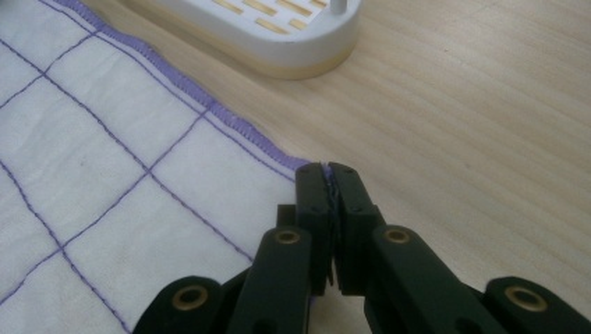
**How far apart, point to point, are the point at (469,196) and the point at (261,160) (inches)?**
3.6

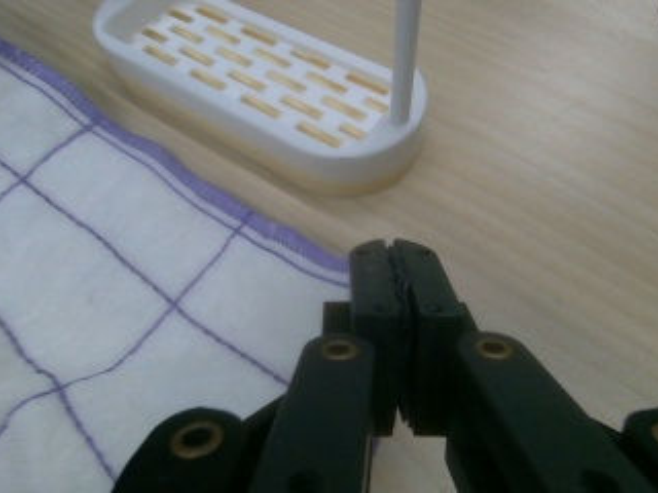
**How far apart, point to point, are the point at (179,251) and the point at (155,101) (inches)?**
3.3

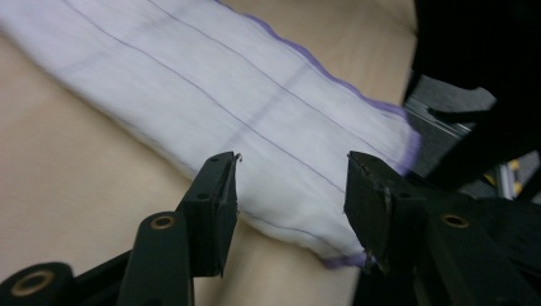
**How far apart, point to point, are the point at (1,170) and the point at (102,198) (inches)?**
1.7

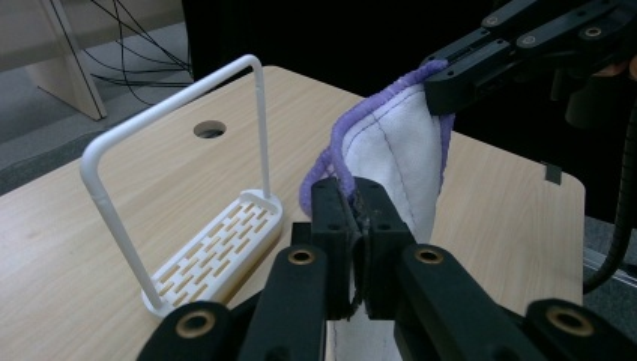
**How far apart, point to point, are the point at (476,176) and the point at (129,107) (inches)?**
67.9

